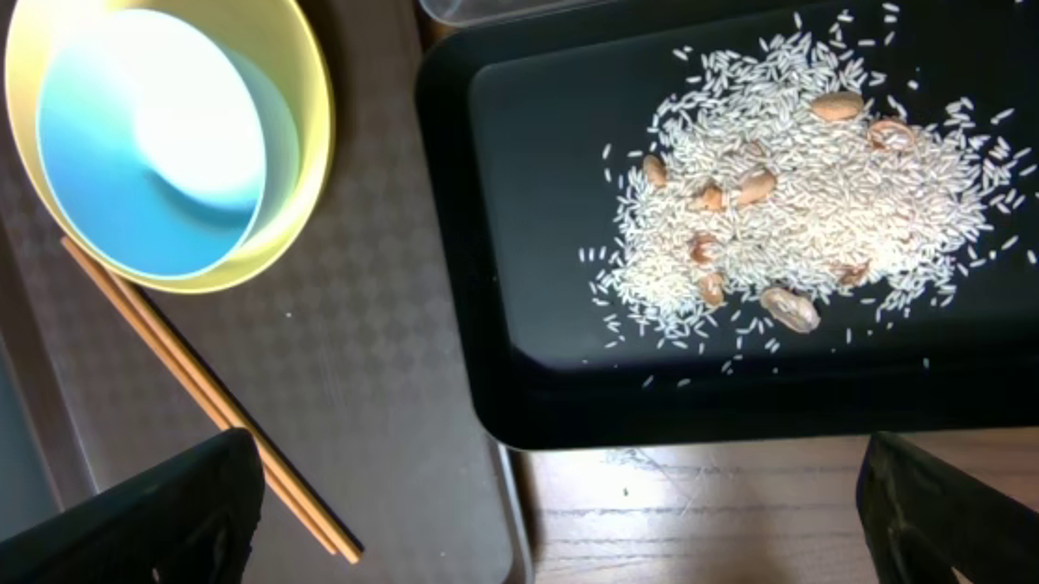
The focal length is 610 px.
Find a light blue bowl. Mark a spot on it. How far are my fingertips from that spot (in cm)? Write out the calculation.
Where the fingertips would meet: pixel (550, 484), depth: about 9.5 cm
Light blue bowl: pixel (153, 133), depth: about 31.6 cm
Forward = object depth - fingertip depth = 31.6 - 9.5 = 22.1 cm
Right of the fingertips: about -21.0 cm
Down from the fingertips: about -10.3 cm
Total distance = sqrt(forward^2 + right^2 + down^2) = sqrt(22.1^2 + (-21.0)^2 + (-10.3)^2) = 32.2 cm
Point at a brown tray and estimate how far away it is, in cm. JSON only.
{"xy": [327, 340], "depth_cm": 32.9}
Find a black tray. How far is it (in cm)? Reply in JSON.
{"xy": [543, 86], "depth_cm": 28.0}
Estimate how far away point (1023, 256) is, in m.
0.257
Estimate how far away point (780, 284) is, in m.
0.276
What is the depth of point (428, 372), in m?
0.321
